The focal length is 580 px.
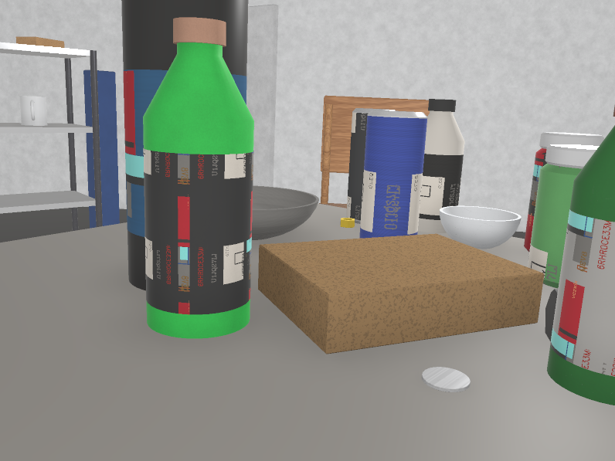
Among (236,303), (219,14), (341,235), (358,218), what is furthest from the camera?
(358,218)

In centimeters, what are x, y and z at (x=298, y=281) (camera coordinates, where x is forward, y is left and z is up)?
(35.7, 0.5, -3.2)

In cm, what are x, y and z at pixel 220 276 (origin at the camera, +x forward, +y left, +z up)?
(33.7, 5.1, -2.7)

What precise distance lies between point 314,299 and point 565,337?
13.5 cm

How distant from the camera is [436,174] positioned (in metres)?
0.640

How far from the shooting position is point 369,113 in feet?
1.674

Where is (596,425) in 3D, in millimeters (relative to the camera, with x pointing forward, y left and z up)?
(265, -132, -89)

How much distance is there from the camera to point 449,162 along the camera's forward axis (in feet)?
2.093

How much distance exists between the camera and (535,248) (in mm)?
480

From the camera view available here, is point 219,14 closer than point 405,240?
Yes

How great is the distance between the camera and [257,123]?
9.072 feet

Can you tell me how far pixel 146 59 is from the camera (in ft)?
1.255

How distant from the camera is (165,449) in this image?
0.233 metres

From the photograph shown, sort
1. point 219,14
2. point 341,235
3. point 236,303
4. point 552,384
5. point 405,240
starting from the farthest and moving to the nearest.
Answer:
point 341,235
point 405,240
point 219,14
point 236,303
point 552,384

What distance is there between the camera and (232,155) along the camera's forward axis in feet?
1.068

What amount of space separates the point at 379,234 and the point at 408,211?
0.032 m

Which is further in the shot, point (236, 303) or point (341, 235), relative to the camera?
point (341, 235)

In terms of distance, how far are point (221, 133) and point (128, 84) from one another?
11.9 centimetres

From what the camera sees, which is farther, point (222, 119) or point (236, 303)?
point (236, 303)

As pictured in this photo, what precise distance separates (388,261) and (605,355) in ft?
0.488

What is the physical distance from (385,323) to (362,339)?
1.7cm

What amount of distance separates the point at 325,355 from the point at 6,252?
0.327 metres

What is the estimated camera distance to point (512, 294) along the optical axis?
1.225 feet
